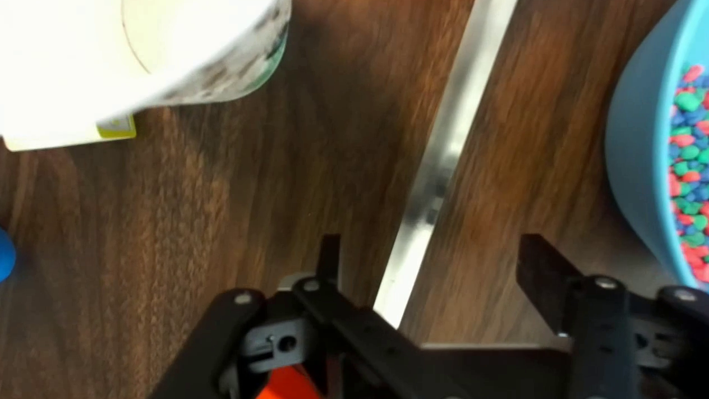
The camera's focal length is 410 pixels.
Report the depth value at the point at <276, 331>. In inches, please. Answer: 4.4 in.
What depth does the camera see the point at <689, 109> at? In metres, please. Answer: 0.176 m.
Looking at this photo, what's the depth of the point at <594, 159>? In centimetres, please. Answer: 19.2 cm.
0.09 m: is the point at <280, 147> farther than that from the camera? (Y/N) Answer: Y.
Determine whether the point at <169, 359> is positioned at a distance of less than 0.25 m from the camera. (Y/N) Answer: Y.
